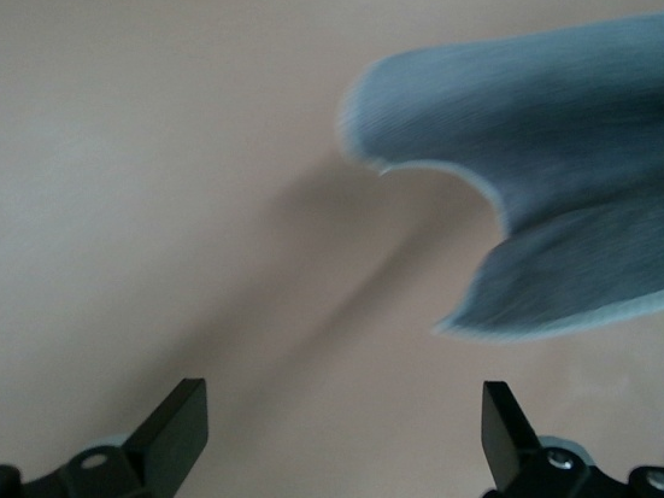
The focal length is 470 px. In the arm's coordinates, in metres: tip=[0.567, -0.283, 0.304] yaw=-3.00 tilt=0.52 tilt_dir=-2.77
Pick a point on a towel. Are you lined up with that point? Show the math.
Towel: at (589, 210)
Going straight down, the gripper lands at: (203, 291)
Gap right in the image: about 0.161 m
Gap up in the image: about 0.064 m
Image right, in the arm's axes = (cos(yaw), sin(yaw)) = (cos(-3.00), sin(-3.00)) = (-0.990, -0.141)
Image up, in the arm's axes = (-sin(yaw), cos(yaw)) = (0.141, -0.990)
Move = gap right * image right + gap up * image up = 0.161 * (-0.990, -0.141) + 0.064 * (0.141, -0.990) = (-0.150, -0.086) m
Goal = tip + move = (0.567, -0.283) + (-0.150, -0.086) = (0.417, -0.369) m
Distance to move = sqrt((-0.150)^2 + (-0.086)^2) = 0.173 m
Lined up (within 0.02 m)? 0.173 >= 0.02, so no
